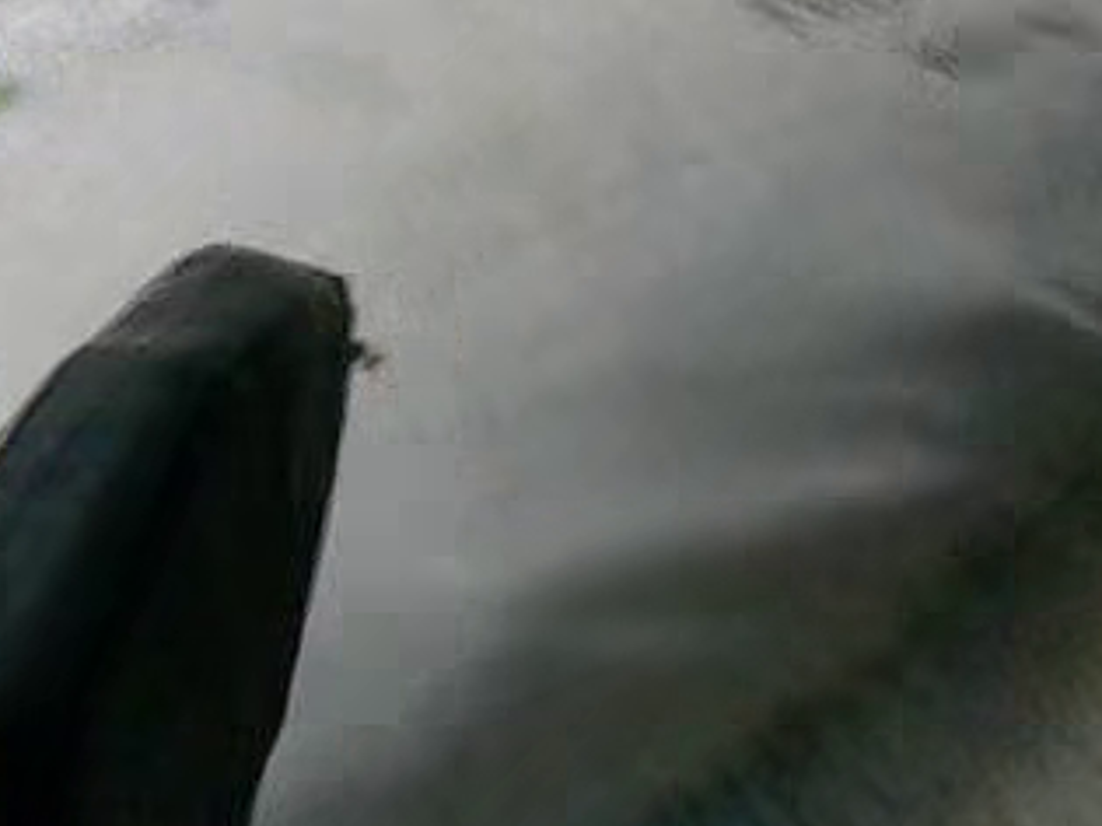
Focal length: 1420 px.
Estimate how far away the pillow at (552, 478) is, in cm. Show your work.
Real size ≈ 27.7 cm
Endpoints: (197, 43), (755, 726)
Size in pixels = √((755 − 197)² + (726 − 43)²) = 882 px
Distance = focal length × real size / size in pixels = 1420 × 27.7 / 882 = 44.6 cm
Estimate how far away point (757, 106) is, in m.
0.45
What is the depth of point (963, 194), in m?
0.46
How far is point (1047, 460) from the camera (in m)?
0.48
